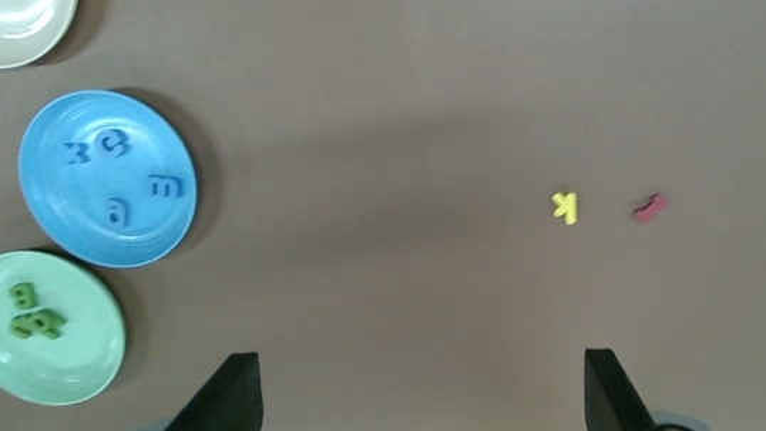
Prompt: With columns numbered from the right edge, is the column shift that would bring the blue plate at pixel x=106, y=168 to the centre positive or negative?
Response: negative

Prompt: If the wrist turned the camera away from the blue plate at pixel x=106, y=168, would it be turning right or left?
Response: right

